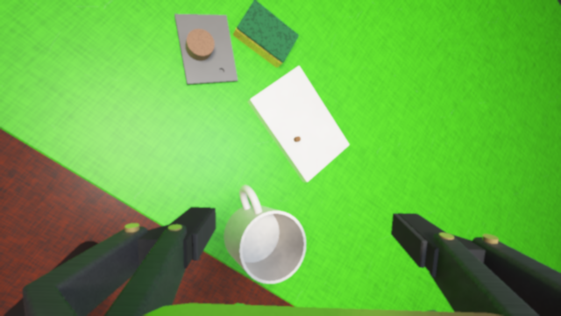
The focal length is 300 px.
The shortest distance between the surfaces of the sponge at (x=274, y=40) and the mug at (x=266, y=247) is 20 centimeters.
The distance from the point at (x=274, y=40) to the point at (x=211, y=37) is 10 centimeters.
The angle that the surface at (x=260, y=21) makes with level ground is 0 deg.
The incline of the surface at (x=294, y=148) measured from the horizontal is 0 deg.
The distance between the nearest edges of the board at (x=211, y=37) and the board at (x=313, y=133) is 3 centimeters.
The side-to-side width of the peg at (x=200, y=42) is 4 centimeters.
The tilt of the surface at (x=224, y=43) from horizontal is 0 deg.
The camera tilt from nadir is 23 deg.
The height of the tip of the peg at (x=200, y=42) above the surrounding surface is 2 centimeters.
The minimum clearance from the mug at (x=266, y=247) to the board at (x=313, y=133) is 7 centimeters.
